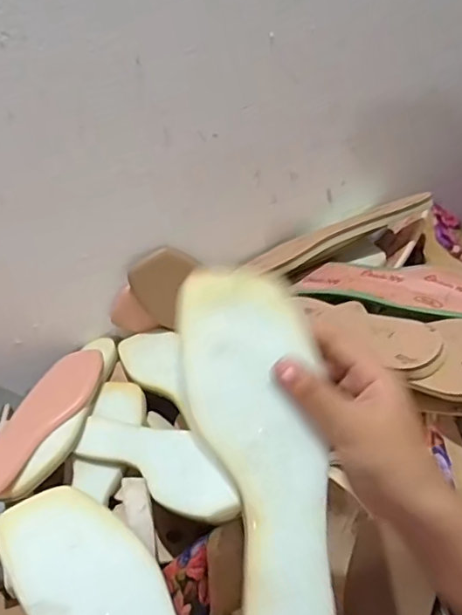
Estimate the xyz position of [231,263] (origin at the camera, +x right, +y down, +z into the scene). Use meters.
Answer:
(-0.001, -0.046, 0.711)

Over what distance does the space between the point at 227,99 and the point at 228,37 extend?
5.3cm

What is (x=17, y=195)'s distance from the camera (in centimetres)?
59.3

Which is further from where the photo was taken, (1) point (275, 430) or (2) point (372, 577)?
(2) point (372, 577)

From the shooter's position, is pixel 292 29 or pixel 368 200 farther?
pixel 368 200

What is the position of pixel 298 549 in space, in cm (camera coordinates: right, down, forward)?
(3.8, 13.8, 30.8)

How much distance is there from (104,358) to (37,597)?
360mm

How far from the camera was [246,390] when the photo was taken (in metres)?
0.329

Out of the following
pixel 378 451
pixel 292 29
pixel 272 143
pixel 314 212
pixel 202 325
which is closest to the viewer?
pixel 378 451

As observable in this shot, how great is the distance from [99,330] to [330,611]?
496 mm

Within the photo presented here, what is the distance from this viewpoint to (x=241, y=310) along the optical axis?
340mm

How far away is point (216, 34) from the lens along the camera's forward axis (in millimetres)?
563

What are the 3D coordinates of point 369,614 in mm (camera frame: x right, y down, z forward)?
(109, 240, 414)

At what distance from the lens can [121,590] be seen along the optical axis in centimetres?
35.6

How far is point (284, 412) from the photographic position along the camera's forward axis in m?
0.328

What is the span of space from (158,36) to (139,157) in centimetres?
10.8

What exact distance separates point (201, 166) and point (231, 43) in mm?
116

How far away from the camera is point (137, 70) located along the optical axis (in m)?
0.563

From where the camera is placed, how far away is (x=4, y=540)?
35.9cm

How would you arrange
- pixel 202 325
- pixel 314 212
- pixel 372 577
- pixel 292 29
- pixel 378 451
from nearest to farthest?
pixel 378 451, pixel 202 325, pixel 372 577, pixel 292 29, pixel 314 212

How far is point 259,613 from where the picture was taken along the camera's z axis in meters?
0.293

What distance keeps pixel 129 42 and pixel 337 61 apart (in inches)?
7.98

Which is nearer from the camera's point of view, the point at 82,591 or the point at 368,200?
the point at 82,591
